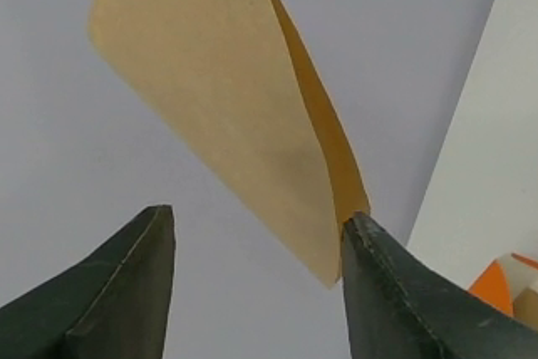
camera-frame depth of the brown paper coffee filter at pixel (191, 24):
15.7 centimeters
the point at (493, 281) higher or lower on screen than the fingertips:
Lower
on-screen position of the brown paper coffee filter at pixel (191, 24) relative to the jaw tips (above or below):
Above
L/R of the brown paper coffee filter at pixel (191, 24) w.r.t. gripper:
Left
